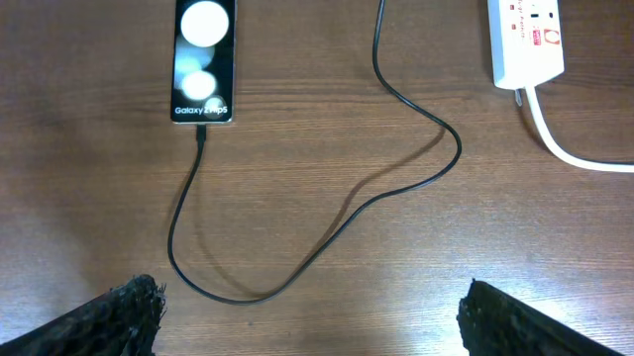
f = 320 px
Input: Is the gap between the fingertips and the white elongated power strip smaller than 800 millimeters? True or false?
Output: True.
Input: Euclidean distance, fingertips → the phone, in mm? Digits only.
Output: 333
